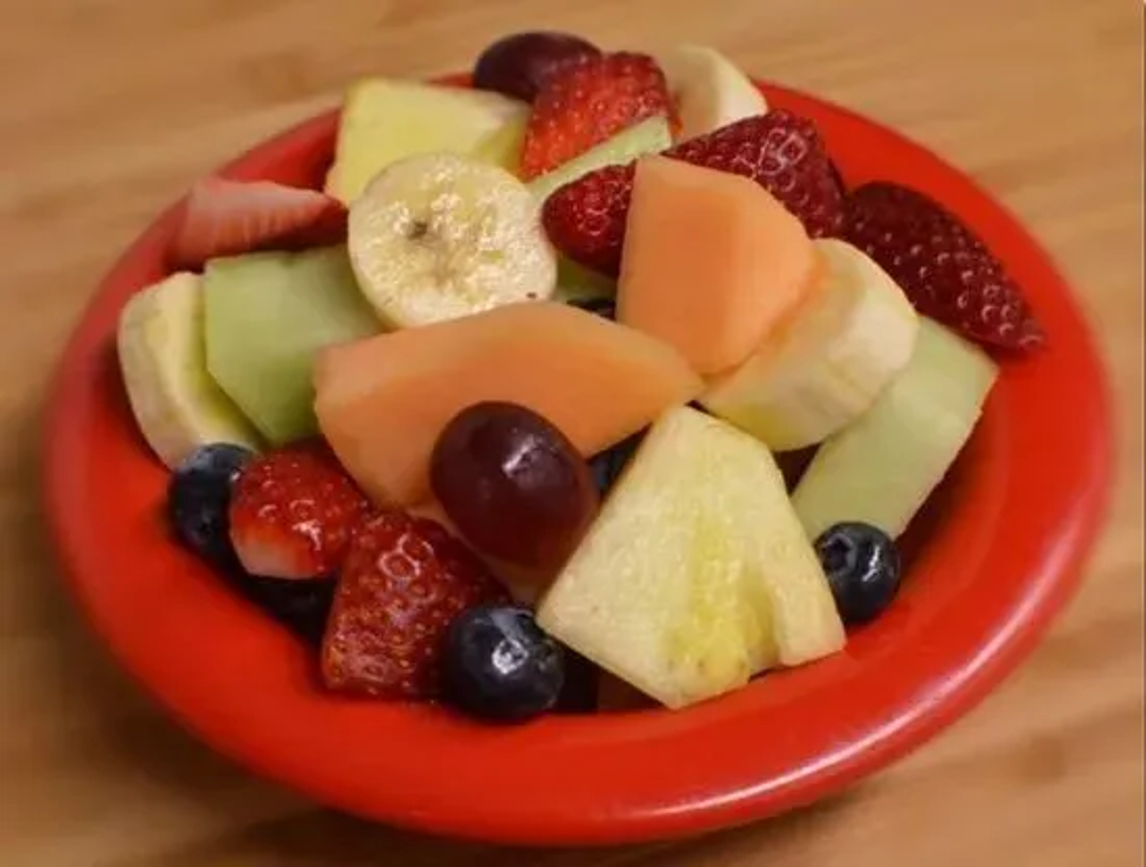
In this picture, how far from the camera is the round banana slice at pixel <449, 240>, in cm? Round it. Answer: That's 49 centimetres.
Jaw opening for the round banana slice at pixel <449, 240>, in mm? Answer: About 31 millimetres across.
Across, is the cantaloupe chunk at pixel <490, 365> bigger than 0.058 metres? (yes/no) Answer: no
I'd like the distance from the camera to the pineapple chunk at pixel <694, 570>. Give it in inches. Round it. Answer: The pineapple chunk at pixel <694, 570> sits about 18 inches away.
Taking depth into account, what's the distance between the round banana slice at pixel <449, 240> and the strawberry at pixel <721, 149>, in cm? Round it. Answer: About 4 centimetres, straight-line.
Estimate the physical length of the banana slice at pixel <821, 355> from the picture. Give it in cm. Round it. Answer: around 3 centimetres
